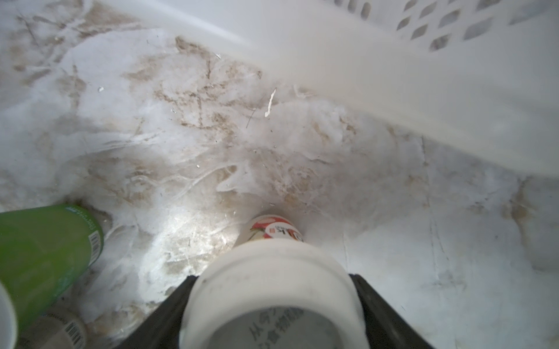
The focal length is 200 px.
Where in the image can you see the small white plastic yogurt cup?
[272,286]

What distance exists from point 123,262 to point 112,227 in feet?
0.084

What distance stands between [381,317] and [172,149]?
0.465 feet

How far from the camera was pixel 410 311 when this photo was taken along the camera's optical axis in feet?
0.538

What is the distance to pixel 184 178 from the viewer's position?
0.138 m

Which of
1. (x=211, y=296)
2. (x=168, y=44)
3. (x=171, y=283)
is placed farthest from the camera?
(x=171, y=283)

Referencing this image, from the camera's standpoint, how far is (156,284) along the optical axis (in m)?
0.147

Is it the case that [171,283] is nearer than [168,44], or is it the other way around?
[168,44]

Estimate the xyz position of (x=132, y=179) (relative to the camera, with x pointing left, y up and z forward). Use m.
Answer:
(0.099, -0.004, 0.136)

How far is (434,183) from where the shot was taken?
15.1 cm

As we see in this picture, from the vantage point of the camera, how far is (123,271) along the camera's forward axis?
0.144 meters

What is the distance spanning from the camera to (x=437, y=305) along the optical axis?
165 mm

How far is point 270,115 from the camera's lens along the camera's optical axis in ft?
0.449

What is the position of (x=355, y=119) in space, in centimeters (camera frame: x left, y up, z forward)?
(-5.8, 3.6, 14.1)

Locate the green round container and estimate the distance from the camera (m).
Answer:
(45, 251), 0.101 m

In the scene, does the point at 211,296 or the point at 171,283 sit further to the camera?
the point at 171,283

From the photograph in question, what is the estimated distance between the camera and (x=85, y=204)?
13.6cm

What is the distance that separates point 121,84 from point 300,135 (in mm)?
123

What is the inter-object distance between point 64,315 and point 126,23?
19.4 cm
